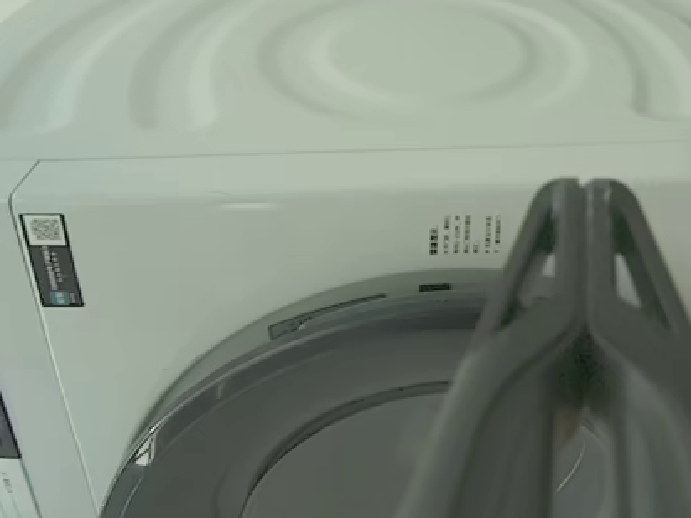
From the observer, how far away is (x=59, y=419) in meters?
0.597

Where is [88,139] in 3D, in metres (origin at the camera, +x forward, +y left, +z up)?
(0.572, 0.159, 0.078)

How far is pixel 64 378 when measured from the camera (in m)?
0.579

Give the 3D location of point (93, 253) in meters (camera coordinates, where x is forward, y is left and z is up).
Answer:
(0.531, 0.143, 0.005)

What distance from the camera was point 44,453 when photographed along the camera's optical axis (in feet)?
2.014

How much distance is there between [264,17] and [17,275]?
29.9 cm

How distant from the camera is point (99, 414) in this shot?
1.939 ft

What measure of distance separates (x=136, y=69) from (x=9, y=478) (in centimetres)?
29.6

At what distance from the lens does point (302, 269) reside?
527 millimetres

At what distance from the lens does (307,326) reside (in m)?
0.528

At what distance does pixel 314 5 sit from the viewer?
72.5 centimetres

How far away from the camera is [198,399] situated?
540 mm

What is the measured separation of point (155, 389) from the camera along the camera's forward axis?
1.893 ft

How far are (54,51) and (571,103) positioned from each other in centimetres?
40.7

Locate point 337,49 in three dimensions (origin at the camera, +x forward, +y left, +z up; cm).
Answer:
(65.5, 0.7, 16.6)
